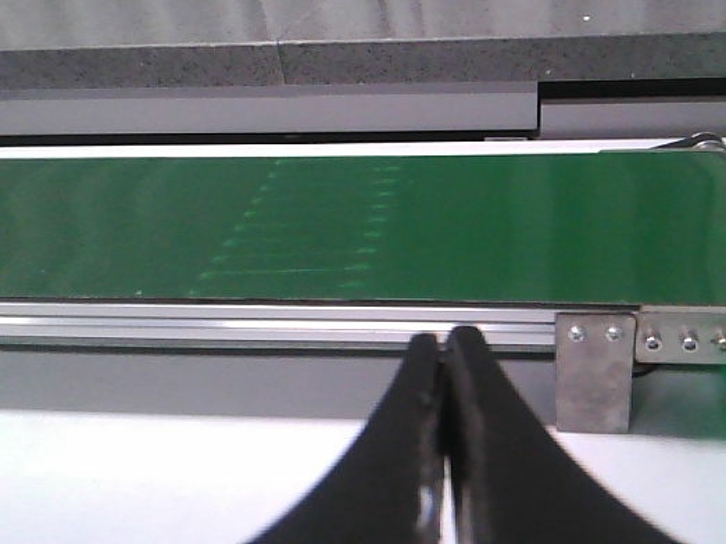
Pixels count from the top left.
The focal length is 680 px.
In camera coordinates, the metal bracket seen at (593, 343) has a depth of 30 centimeters.
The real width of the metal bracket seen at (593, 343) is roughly 3 centimeters.
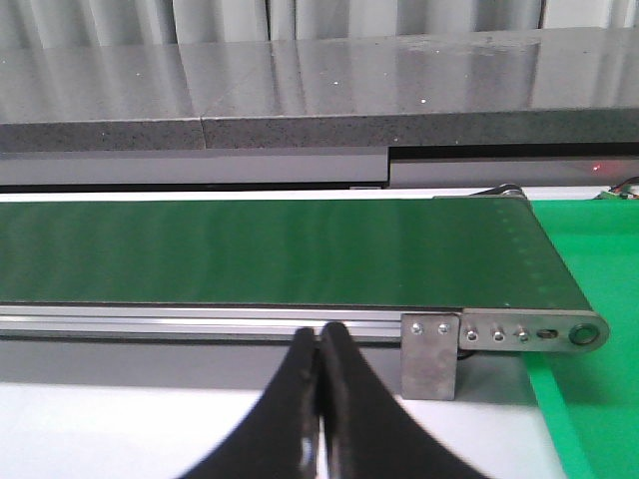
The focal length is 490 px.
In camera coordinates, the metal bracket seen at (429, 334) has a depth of 30 centimeters.
